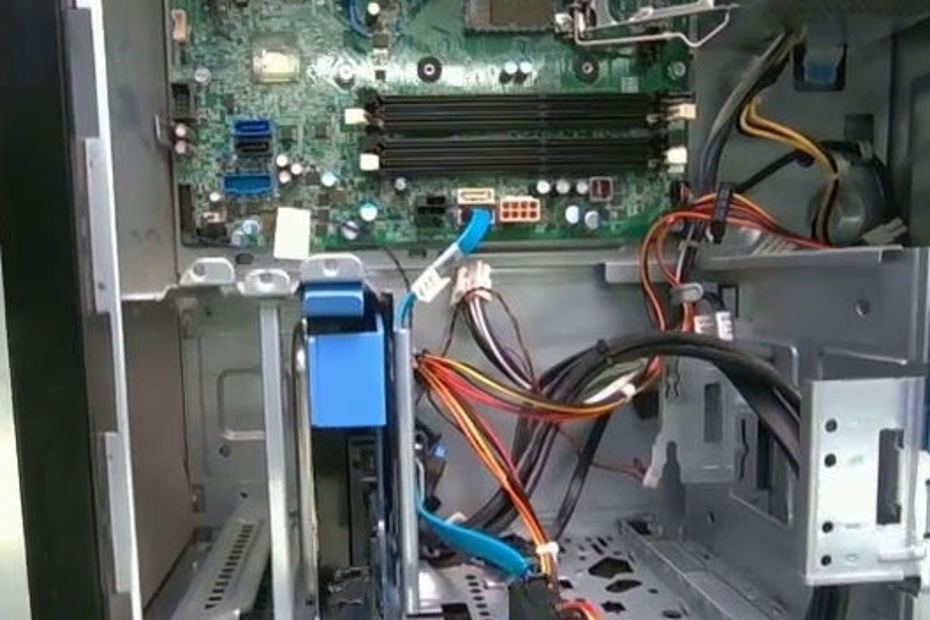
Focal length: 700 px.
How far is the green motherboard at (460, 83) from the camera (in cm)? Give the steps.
Physical size ≈ 24.6 cm
Endpoints: (171, 83), (689, 83)
Size in the image = 689 - 171 = 518 px
Depth = focal length × physical size / size in the image = 700 × 24.6 / 518 = 33.2 cm
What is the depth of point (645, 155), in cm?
33.2
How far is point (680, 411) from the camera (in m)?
0.308
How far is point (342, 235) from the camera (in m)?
0.335
